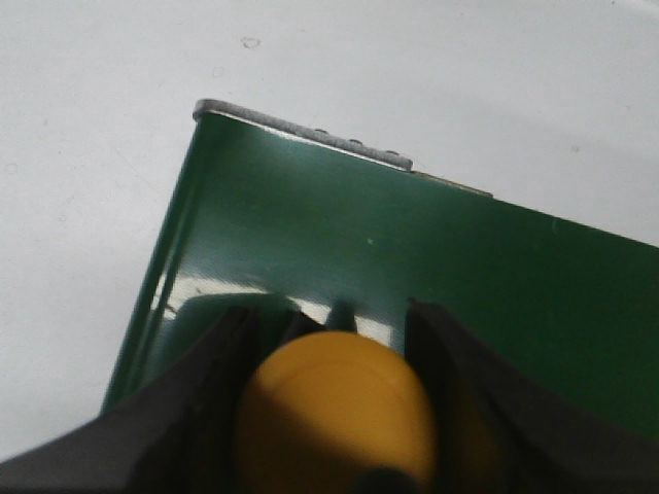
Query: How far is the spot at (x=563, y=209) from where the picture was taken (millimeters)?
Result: Roughly 270 millimeters
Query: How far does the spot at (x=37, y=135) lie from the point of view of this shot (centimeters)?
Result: Roughly 23.7 centimeters
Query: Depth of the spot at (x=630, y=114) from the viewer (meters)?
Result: Roughly 0.283 meters
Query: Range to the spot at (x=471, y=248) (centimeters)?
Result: Roughly 18.1 centimeters
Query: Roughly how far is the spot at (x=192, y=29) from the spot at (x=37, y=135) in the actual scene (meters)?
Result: Roughly 0.090 meters
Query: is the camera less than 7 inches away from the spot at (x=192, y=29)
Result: No
